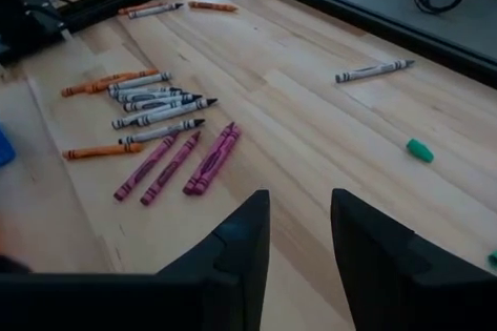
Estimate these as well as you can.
(1) Seen in the photo, is the grey-white crayon at (397, 64) positioned left or right of the magenta crayon at (218, 158)?
Solution: right
(2) In the displayed image, does the grey-white crayon at (397, 64) lie down or up relative to the magenta crayon at (218, 158)?
Solution: up
